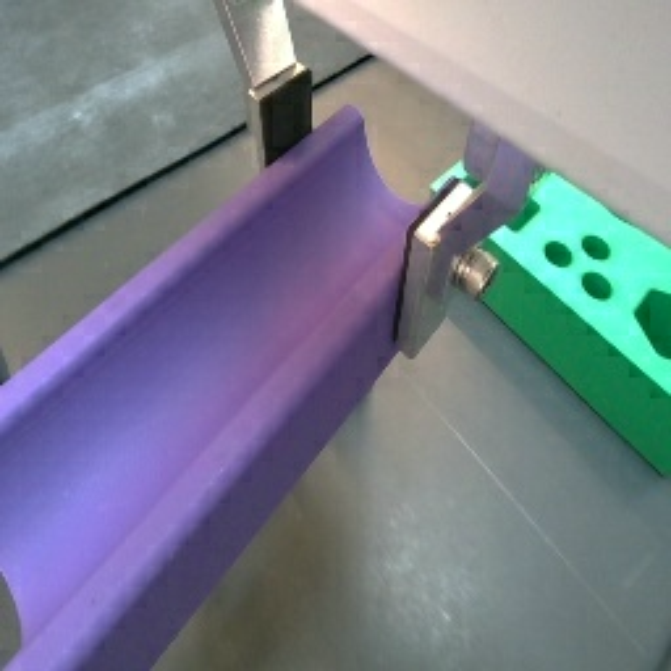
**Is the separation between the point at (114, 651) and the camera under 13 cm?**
Yes.

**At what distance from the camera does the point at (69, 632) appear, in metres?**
0.086

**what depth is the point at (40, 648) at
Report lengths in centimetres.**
8.3

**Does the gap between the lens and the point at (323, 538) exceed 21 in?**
No.

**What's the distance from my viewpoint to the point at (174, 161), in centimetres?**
43.7

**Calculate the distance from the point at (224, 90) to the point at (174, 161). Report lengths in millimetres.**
85

